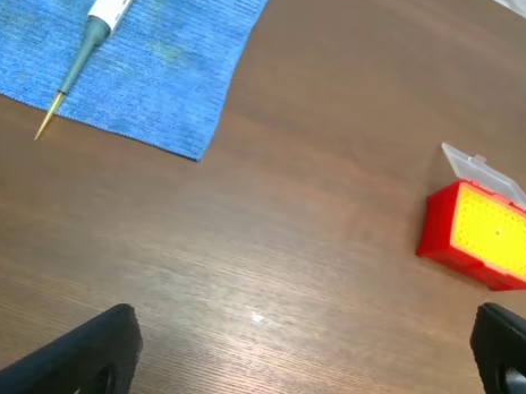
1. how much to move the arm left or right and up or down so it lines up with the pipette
21.6 cm to the left / 7.8 cm up.
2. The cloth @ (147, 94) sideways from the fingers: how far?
17.3 cm to the left.
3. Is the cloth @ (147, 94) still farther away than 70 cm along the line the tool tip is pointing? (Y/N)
N.
